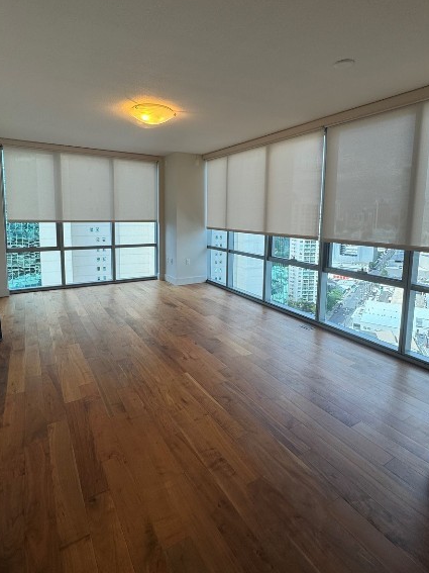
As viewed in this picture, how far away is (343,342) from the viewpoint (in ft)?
12.5

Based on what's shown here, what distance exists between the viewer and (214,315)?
15.3 feet

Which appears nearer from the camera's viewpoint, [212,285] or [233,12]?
[233,12]

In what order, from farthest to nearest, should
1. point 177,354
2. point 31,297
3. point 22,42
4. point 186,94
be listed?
point 31,297
point 177,354
point 186,94
point 22,42

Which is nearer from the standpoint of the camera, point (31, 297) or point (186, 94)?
point (186, 94)

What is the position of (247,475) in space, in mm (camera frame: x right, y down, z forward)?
(194, 1075, 1940)

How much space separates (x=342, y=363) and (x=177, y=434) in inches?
74.2

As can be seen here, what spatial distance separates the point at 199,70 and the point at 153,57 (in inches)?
16.1

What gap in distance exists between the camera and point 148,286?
249 inches

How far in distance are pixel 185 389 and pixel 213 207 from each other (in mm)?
4159

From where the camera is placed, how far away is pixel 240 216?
17.6ft

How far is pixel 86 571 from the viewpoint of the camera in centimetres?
146

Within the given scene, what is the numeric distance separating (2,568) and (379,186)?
3.92m

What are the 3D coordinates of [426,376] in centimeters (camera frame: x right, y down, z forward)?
(201, 82, 304)

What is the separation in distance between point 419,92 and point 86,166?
530cm

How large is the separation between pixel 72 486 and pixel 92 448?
29 centimetres

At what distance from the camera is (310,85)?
104 inches

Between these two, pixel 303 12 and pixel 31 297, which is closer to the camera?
pixel 303 12

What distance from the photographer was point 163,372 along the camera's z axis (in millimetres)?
3046

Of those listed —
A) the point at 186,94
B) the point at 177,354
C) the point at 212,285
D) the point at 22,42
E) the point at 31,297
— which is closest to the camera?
the point at 22,42

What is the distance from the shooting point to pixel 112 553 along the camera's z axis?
1532 millimetres

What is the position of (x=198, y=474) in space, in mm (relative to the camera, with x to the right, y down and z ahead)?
(-95, 1074, 1947)

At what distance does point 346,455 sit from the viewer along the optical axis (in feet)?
6.89
